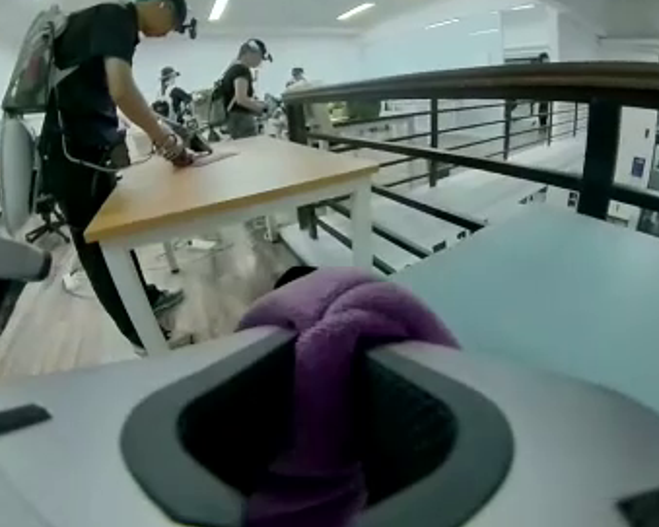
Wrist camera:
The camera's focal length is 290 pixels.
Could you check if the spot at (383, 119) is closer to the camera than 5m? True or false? True
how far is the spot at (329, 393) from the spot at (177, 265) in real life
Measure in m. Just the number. 1.94
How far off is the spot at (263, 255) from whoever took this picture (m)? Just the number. 1.91
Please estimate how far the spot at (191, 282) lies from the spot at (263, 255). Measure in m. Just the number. 0.48
